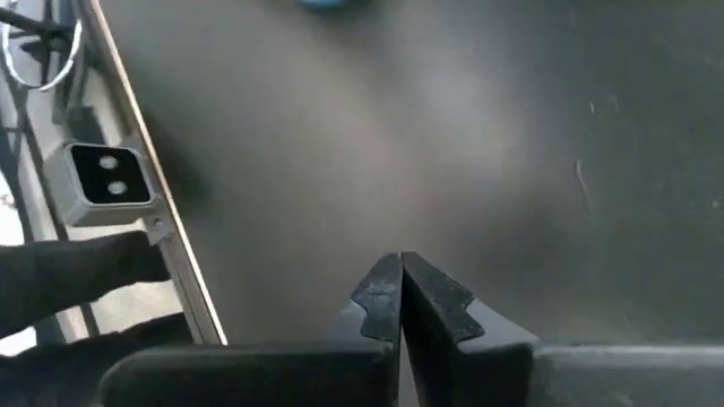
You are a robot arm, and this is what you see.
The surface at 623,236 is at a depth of 156 mm.
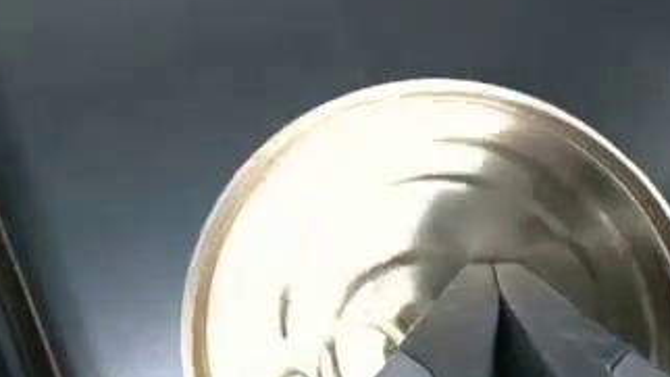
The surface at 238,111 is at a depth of 167 mm.
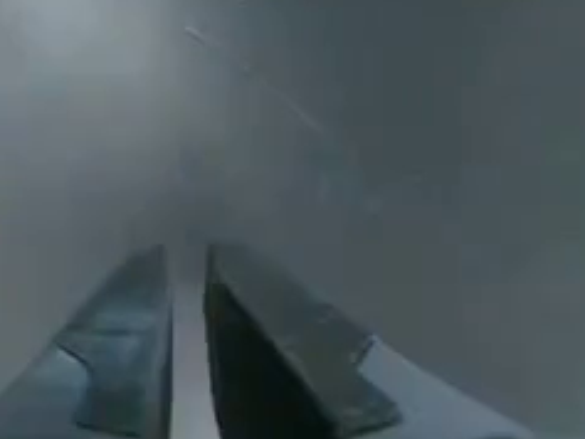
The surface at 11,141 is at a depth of 233 mm.
